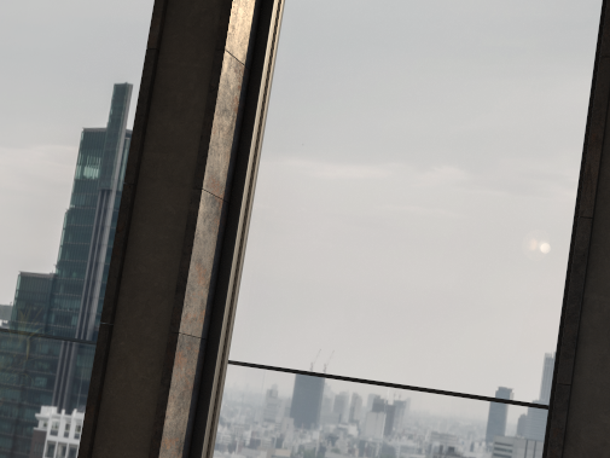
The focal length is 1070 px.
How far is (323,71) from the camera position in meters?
4.67

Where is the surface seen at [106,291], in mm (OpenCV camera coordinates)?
(-836, 266, 4497)

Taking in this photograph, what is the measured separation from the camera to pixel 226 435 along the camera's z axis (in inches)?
177

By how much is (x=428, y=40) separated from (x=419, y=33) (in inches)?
2.0

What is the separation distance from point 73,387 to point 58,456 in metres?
0.32

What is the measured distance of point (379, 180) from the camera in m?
4.46

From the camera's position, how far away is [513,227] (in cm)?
422

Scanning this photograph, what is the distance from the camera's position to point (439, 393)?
13.7 ft

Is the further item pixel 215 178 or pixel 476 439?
pixel 215 178

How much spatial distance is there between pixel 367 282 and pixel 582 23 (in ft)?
4.37

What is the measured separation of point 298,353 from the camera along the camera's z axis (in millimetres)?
4442

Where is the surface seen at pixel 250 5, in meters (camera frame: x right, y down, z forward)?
(-0.24, -0.96, 4.71)

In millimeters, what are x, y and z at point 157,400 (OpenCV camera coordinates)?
(-600, 698, 4305)

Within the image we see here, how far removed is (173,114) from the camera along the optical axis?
15.1 feet

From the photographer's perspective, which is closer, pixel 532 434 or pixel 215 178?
pixel 532 434

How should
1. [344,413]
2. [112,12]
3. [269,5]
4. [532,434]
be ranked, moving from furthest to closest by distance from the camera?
[112,12], [269,5], [344,413], [532,434]

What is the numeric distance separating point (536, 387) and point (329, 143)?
4.46 ft

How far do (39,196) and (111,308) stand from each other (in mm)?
908

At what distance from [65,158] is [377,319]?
175 centimetres

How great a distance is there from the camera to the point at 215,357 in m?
4.53

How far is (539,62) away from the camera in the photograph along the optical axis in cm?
432

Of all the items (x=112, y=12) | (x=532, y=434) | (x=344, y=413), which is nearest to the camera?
(x=532, y=434)

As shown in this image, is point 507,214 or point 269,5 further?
point 269,5
